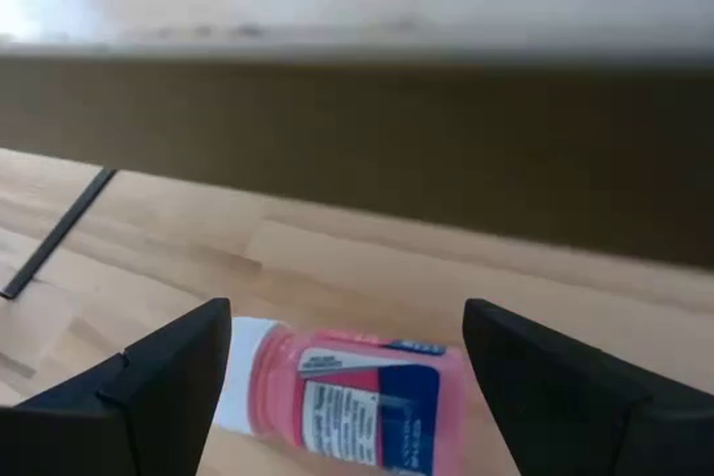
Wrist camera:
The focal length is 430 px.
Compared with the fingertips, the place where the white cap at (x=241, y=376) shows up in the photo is lower.
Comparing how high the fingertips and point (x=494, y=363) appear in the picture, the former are higher.
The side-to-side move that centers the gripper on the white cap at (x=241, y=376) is 33 millimetres left.
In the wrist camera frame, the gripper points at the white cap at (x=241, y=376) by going down.
